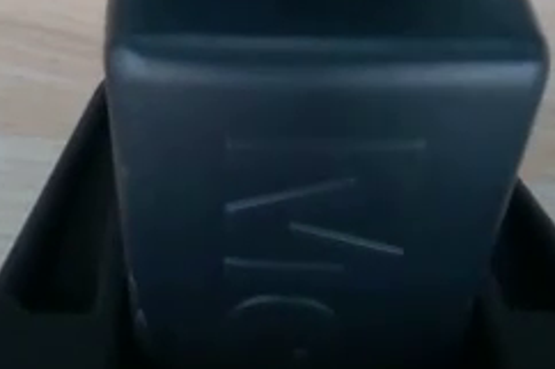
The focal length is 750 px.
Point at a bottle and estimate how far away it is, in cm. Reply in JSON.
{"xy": [324, 51], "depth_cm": 6.0}
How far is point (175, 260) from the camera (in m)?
0.073
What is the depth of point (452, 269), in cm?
7.3
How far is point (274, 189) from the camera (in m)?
0.067
